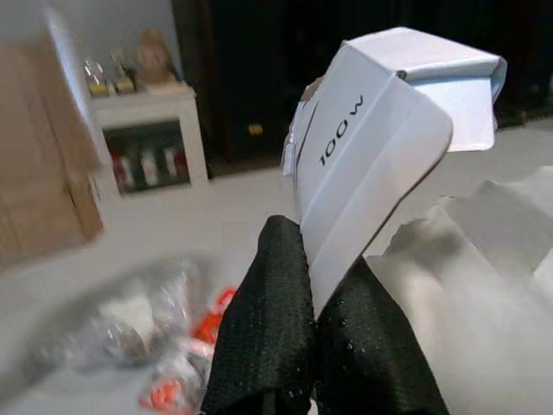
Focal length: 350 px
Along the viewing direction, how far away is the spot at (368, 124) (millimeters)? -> approximately 72 millimeters
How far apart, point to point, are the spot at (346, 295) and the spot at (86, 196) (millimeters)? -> approximately 270 millimeters
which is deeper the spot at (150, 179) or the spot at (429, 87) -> the spot at (150, 179)
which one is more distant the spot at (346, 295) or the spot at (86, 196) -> the spot at (86, 196)
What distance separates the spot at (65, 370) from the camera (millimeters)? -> approximately 311 millimeters
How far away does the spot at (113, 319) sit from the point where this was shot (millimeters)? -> approximately 315 millimeters
